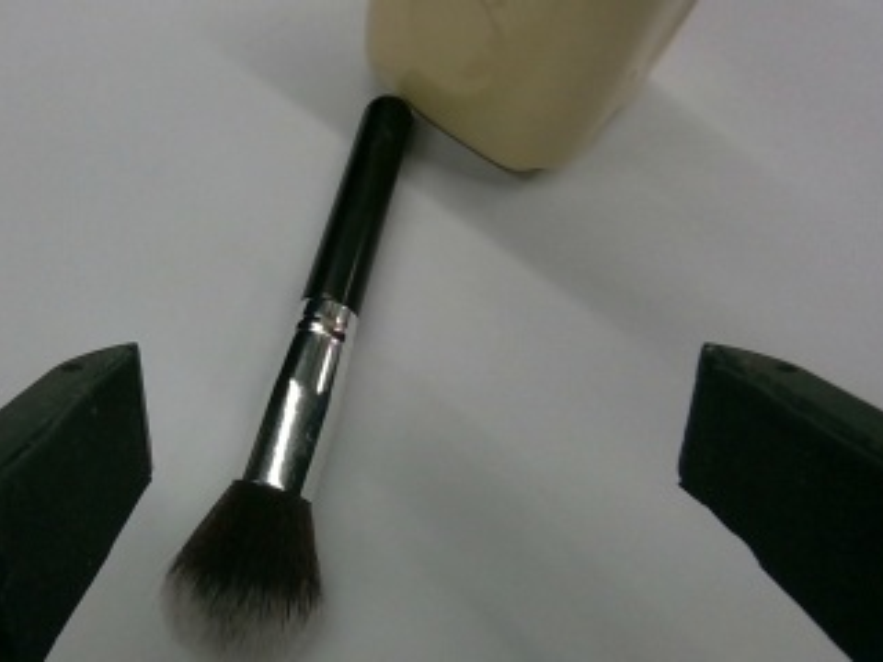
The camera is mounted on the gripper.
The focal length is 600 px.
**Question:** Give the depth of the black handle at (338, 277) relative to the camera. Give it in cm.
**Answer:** 16 centimeters.

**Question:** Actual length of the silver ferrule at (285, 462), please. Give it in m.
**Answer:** 0.05 meters.

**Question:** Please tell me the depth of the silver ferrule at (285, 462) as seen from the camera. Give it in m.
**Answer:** 0.14 meters.

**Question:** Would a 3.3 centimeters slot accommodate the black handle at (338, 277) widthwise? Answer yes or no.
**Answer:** Yes.

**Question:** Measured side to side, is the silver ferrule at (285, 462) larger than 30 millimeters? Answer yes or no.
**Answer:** No.

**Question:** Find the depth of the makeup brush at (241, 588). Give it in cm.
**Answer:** 13 centimeters.

